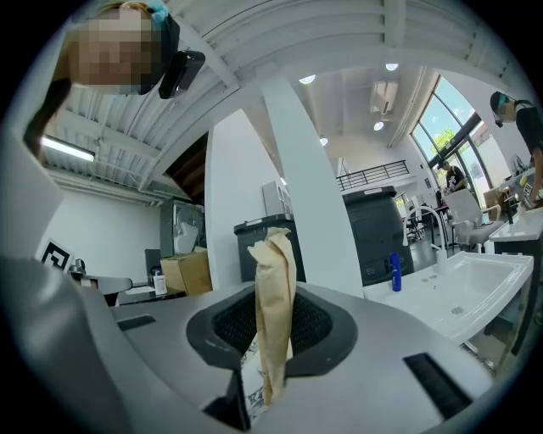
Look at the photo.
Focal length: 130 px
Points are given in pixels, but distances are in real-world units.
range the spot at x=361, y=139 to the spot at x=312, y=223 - 704.2 cm.
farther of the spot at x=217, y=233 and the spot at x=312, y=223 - The spot at x=217, y=233.
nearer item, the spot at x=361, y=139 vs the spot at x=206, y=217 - The spot at x=206, y=217.
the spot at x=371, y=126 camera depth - 436.6 cm.
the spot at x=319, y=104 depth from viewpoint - 395.6 cm.
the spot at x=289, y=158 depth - 57.4 cm.
